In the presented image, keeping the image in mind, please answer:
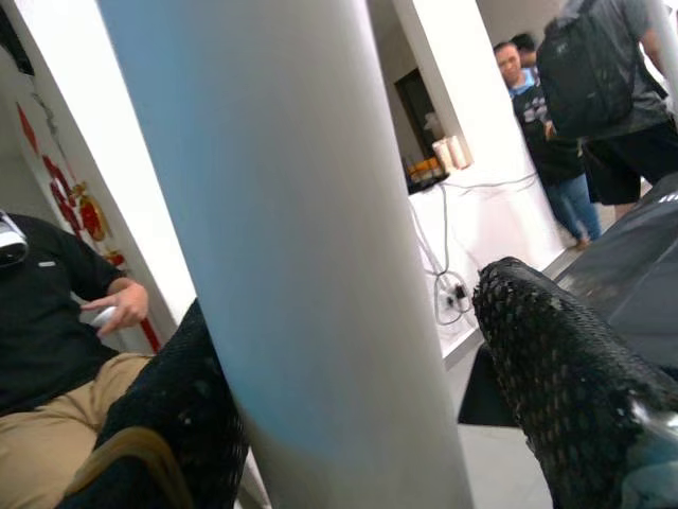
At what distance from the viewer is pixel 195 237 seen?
61 millimetres

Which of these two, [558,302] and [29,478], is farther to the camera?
[29,478]

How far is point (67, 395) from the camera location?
96.5cm

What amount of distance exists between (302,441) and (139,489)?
0.074 feet

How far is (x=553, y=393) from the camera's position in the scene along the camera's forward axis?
0.219 ft

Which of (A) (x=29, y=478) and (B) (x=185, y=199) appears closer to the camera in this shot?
(B) (x=185, y=199)

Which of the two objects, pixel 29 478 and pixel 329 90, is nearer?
pixel 329 90

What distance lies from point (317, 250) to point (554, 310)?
44mm

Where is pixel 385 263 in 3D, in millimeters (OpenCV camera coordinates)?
(6, 2, 59)

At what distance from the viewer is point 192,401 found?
0.197 feet

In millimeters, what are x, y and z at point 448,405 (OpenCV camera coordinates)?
(18, 25, 69)

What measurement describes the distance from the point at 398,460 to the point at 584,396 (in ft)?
0.09

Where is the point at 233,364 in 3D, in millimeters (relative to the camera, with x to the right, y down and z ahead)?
(-16, 17, 64)

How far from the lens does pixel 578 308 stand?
0.07 metres

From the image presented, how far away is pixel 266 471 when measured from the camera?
0.07m

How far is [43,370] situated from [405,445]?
3.732ft

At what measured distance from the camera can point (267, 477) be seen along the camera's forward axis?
0.231ft

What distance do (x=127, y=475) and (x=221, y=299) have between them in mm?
26

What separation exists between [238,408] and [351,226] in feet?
0.11

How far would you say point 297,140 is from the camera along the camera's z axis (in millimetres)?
55

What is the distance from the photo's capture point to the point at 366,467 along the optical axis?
6.4 centimetres
